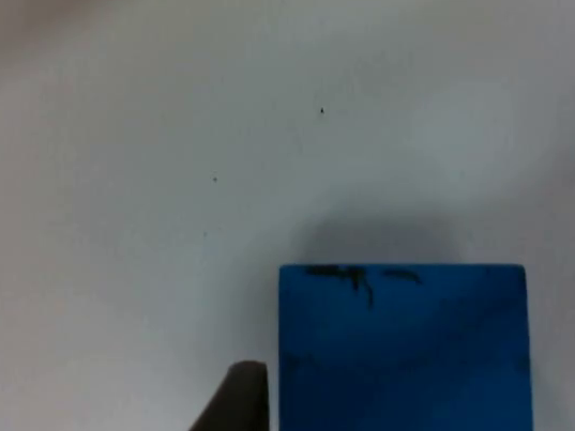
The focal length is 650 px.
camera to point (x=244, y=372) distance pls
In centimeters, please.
11.1 centimeters
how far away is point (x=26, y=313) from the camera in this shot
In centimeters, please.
18.1 centimeters
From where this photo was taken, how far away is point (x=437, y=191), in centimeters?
18.2 centimeters
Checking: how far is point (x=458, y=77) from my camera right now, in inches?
7.3 inches
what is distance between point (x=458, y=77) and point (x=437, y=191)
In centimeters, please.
3.3 centimeters
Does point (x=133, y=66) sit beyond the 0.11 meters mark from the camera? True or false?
true
